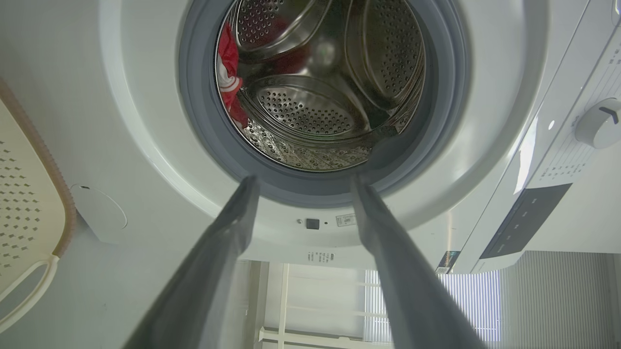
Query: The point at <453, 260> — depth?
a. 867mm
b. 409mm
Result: b. 409mm
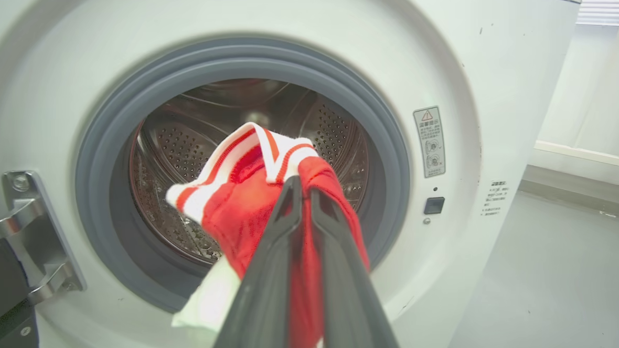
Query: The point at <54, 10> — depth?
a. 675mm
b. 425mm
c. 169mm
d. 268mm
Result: c. 169mm
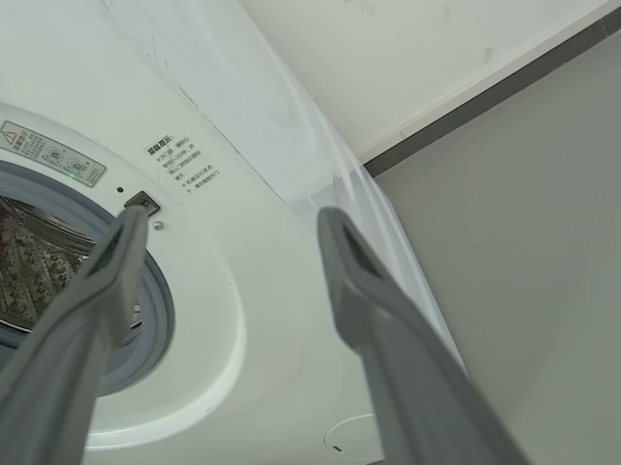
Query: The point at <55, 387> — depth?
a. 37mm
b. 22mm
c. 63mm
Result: c. 63mm
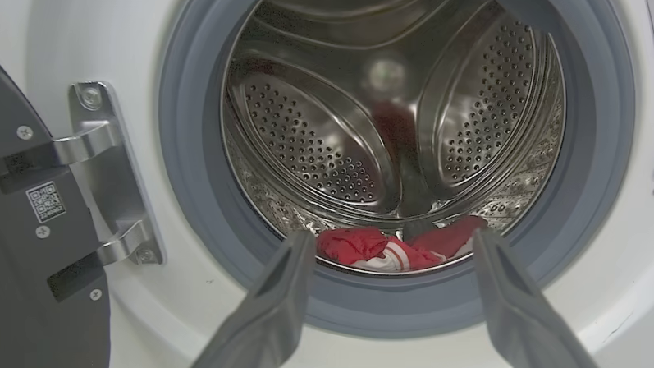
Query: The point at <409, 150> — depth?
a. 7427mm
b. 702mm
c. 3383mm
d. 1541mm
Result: b. 702mm
